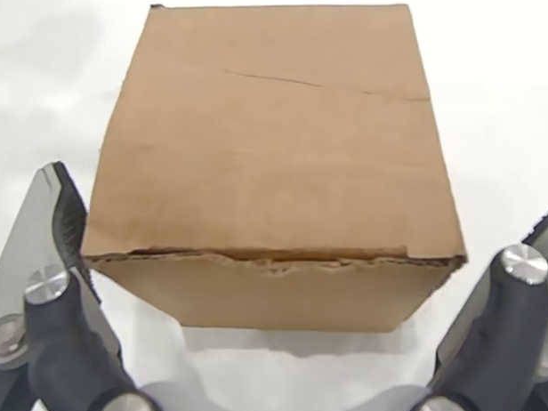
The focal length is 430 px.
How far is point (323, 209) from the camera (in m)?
0.097
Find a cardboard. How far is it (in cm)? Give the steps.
Location: (271, 178)
Opposite edges: (98, 169), (445, 169)
Apparent size = 445 - 98 = 347 px
True size: about 8.2 cm
Distance = focal length * true size / apparent size = 430 * 8.2 / 347 = 10.2 cm
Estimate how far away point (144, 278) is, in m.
0.107
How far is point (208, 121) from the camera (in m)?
0.107
